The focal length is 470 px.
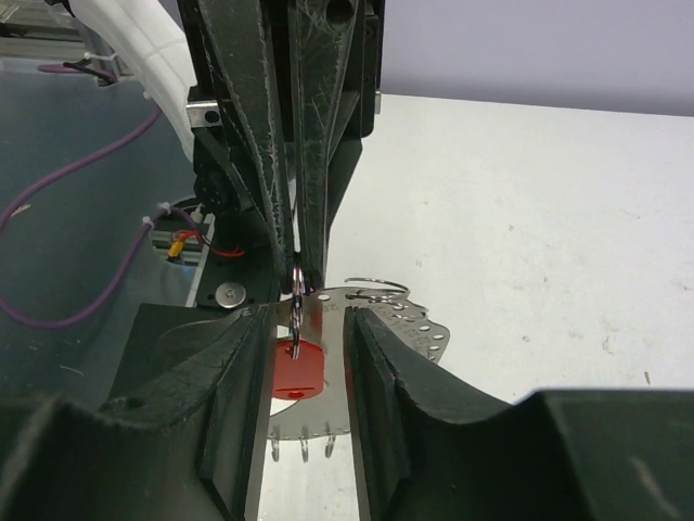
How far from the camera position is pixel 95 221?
0.50 meters

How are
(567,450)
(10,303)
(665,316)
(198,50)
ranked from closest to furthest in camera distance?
(567,450) < (198,50) < (10,303) < (665,316)

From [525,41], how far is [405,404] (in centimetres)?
65.8

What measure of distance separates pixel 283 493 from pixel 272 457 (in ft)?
0.09

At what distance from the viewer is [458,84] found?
0.67m

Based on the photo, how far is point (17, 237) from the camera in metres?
0.49

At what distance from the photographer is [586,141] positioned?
2.077 ft

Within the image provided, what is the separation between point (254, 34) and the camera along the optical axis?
0.13 meters

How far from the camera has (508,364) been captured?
1.454 feet

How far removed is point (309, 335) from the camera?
0.14 metres

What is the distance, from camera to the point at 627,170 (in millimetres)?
604

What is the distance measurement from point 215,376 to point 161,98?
0.38 metres

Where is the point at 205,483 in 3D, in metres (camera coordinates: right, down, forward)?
(-0.019, 0.030, 0.062)

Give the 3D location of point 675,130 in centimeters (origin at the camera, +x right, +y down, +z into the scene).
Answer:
(44.1, -17.5, 65.4)

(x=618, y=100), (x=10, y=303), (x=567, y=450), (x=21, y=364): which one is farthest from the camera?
(x=618, y=100)

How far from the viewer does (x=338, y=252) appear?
0.51 metres

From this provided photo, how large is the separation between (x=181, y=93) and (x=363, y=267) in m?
0.24

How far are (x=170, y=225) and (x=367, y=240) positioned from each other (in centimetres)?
21.4

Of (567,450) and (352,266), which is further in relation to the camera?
(352,266)

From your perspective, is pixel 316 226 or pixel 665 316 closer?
pixel 316 226

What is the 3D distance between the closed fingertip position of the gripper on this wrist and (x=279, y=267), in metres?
0.02

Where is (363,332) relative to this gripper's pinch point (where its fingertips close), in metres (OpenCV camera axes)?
(0.016, 0.000, -0.031)

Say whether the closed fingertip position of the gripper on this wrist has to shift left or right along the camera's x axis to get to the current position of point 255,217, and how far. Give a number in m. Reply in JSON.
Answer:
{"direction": "left", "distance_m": 0.077}

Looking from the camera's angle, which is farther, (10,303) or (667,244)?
(667,244)

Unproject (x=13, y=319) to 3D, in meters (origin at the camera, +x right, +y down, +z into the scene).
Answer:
(-0.321, 0.057, 0.431)

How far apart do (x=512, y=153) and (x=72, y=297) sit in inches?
21.15

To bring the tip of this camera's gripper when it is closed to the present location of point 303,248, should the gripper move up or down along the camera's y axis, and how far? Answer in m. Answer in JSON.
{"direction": "up", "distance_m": 0.022}
